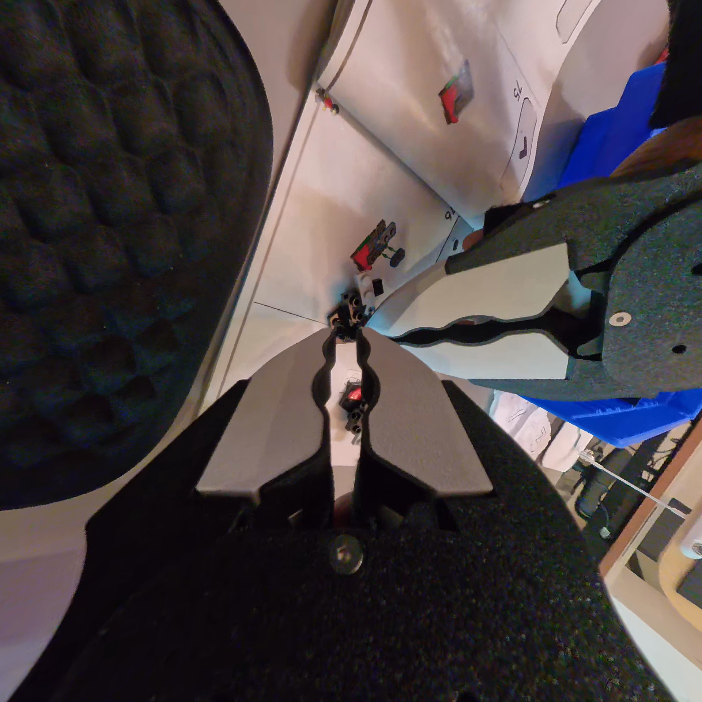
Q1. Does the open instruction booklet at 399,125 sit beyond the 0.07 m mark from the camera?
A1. Yep.

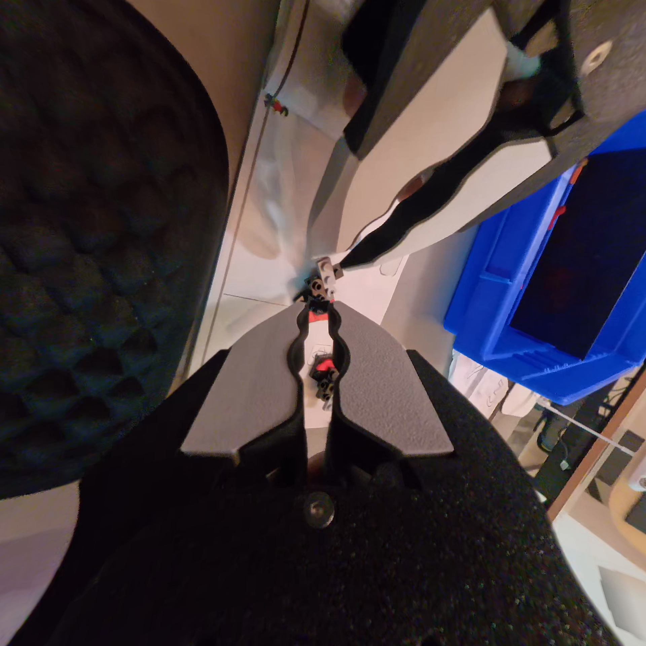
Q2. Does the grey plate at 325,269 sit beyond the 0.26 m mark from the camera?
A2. Nope.

